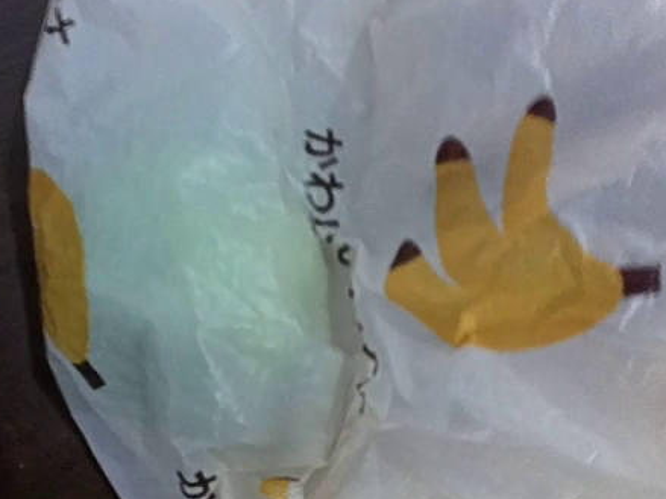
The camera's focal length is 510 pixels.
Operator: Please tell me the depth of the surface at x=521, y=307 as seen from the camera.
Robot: Maybe 105 mm.
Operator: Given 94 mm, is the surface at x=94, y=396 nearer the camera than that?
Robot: No.
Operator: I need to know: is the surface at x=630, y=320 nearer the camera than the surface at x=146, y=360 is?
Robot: Yes.
